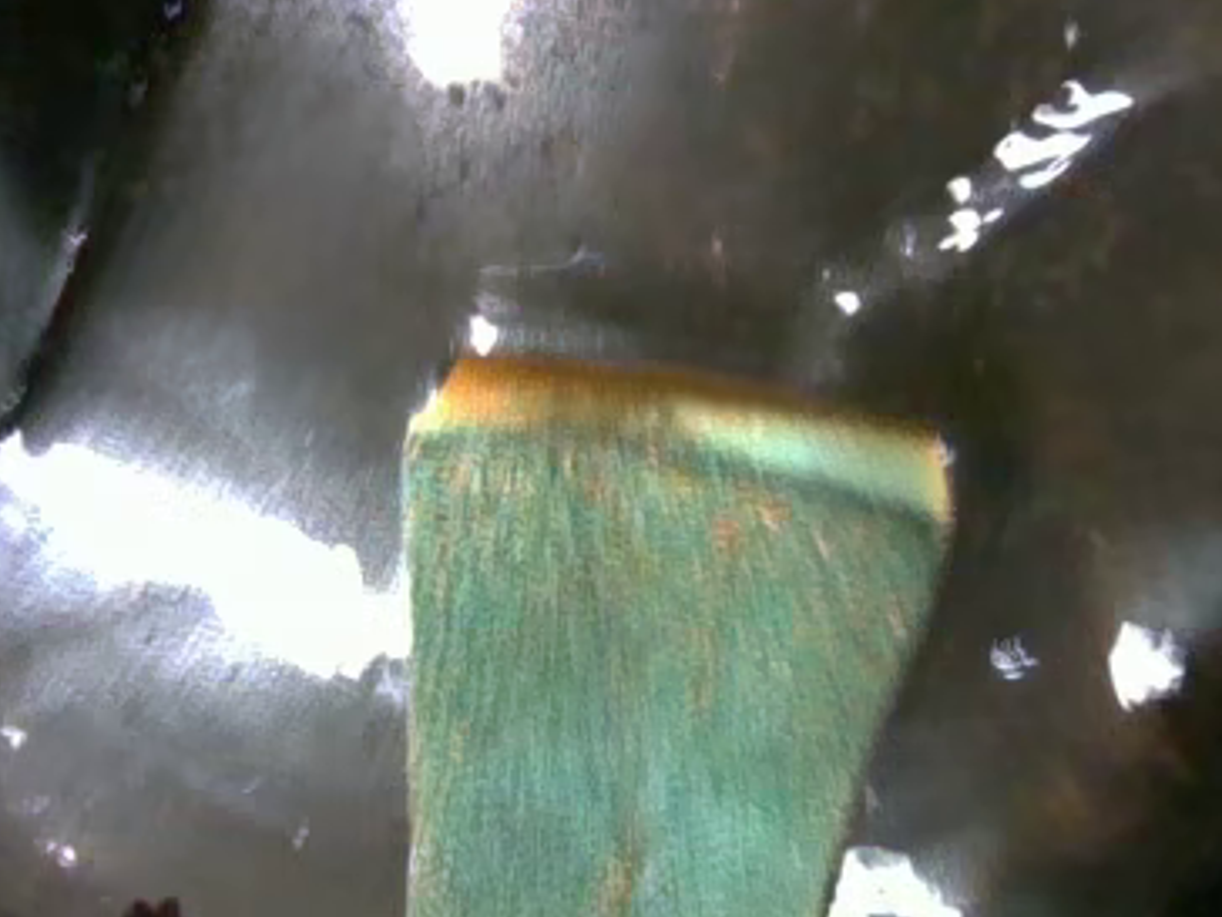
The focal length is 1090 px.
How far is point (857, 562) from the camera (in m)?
0.109
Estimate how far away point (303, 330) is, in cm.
13.2
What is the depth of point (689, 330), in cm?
13.0
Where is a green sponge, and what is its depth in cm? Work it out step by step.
Location: (673, 549)
Edge pixels: (410, 716), (859, 778)
Size in the image = sqrt((859 - 410)^2 + (778 - 716)^2) = 453 px
True size: about 5.0 cm
Depth = focal length * true size / size in the image = 1090 * 5.0 / 453 = 12.0 cm
